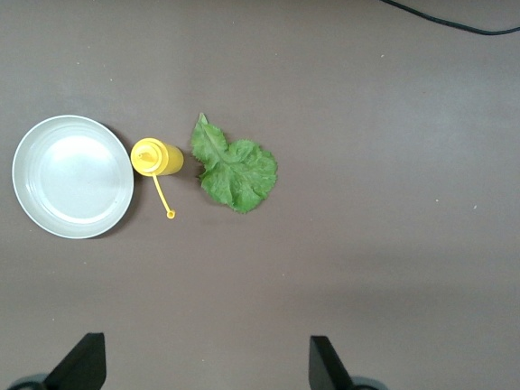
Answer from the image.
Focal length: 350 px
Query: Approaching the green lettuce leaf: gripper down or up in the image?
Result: Up
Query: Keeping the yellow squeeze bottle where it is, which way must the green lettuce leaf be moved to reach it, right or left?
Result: Left
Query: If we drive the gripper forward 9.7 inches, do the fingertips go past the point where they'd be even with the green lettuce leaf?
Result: No
